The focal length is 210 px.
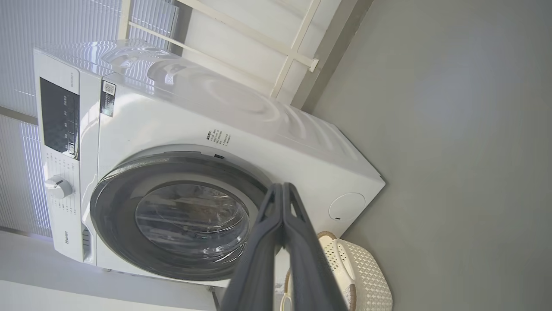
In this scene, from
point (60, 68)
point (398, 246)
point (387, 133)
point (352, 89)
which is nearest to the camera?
point (60, 68)

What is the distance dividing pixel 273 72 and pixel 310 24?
0.936 feet

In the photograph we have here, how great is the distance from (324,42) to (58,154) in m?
1.120

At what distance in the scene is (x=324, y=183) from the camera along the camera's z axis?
0.507m

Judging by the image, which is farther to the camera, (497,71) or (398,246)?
(398,246)

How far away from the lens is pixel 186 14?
0.951 meters

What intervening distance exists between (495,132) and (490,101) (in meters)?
0.068

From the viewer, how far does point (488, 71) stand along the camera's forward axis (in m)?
0.405

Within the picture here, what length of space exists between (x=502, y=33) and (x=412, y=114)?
0.232 metres

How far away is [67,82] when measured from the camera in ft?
1.040

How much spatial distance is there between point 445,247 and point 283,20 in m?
1.058

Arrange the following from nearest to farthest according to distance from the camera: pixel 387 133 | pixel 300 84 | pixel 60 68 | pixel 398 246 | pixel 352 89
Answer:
pixel 60 68 → pixel 398 246 → pixel 387 133 → pixel 352 89 → pixel 300 84

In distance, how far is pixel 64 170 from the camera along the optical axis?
1.257ft

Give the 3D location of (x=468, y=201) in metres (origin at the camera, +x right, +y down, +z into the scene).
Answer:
(0.366, 0.091, 0.379)

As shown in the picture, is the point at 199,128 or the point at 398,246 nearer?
the point at 199,128

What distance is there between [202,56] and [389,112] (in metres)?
0.866

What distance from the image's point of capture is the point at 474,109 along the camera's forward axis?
0.414 meters

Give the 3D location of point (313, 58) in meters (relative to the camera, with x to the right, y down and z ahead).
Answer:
(0.216, -0.504, 1.130)

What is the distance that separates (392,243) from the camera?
1.652 feet

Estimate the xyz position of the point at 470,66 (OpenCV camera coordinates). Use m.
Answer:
(0.434, -0.188, 0.444)

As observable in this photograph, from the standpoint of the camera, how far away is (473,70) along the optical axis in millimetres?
435

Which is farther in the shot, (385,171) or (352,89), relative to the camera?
(352,89)

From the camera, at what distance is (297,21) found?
1020mm
